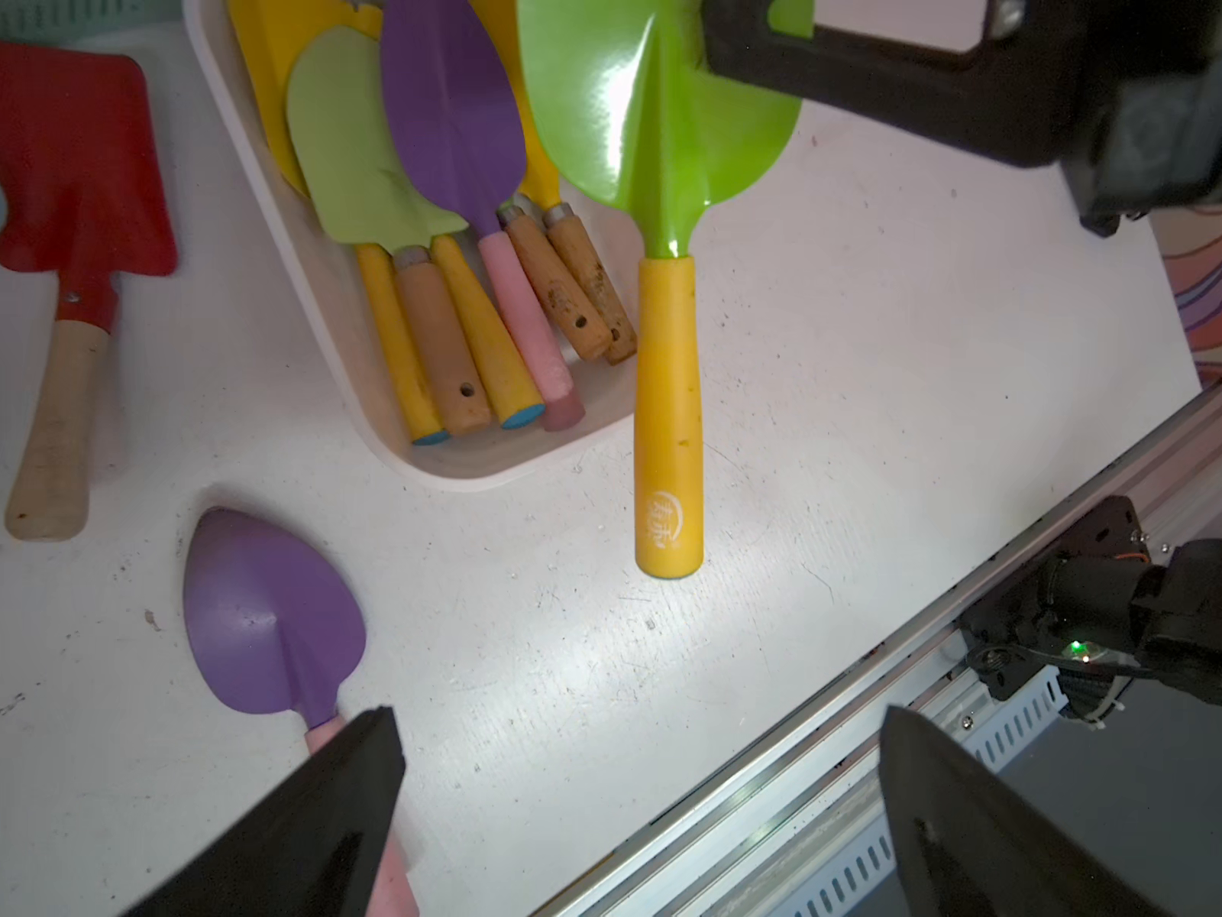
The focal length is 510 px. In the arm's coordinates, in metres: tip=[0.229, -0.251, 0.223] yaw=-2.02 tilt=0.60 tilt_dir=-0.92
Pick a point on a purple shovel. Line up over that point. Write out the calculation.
Purple shovel: at (273, 619)
Where the gripper would land: (528, 565)
Error right in the picture ≈ -0.125 m
Error up in the picture ≈ -0.018 m
Picture right, in the arm's axes = (cos(yaw), sin(yaw)) = (cos(-2.02), sin(-2.02)) = (-0.434, -0.901)
Picture up, in the arm's axes = (-sin(yaw), cos(yaw)) = (0.901, -0.434)
Move = error right * picture right + error up * picture up = -0.125 * (-0.434, -0.901) + (-0.018) * (0.901, -0.434) = (0.038, 0.120) m
Target = tip + move = (0.229, -0.251) + (0.038, 0.120) = (0.267, -0.131) m
Distance to move = sqrt(0.038^2 + 0.120^2) = 0.126 m
Lined up before moving (within 0.02 m)? 0.126 >= 0.02, so no
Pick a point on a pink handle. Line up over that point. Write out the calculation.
Pink handle: at (518, 303)
Where the gripper would land: (528, 565)
Error right in the picture ≈ -0.009 m
Error up in the picture ≈ 0.132 m
Picture right, in the arm's axes = (cos(yaw), sin(yaw)) = (cos(-2.02), sin(-2.02)) = (-0.434, -0.901)
Picture up, in the arm's axes = (-sin(yaw), cos(yaw)) = (0.901, -0.434)
Move = error right * picture right + error up * picture up = -0.009 * (-0.434, -0.901) + 0.132 * (0.901, -0.434) = (0.123, -0.049) m
Target = tip + move = (0.229, -0.251) + (0.123, -0.049) = (0.352, -0.300) m
Distance to move = sqrt(0.123^2 + (-0.049)^2) = 0.132 m
Lined up before moving (within 0.02 m)? 0.132 >= 0.02, so no
